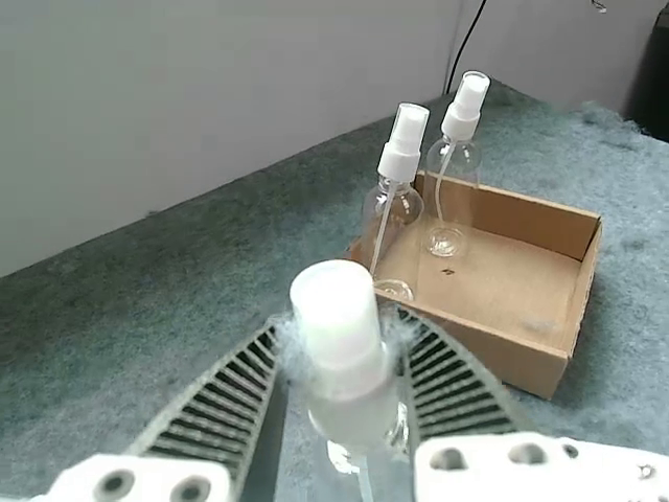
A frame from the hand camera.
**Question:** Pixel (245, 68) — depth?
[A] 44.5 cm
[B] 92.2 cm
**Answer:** [A]

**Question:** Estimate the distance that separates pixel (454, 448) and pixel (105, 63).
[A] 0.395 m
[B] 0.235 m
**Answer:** [A]

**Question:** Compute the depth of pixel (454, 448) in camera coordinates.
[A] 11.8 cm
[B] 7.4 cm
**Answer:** [B]

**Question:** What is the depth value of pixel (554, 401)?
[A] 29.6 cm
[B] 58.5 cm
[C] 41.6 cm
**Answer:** [A]

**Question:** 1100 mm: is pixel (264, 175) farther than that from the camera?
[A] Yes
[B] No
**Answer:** [B]

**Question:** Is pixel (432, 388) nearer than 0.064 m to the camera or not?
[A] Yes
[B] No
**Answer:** [B]

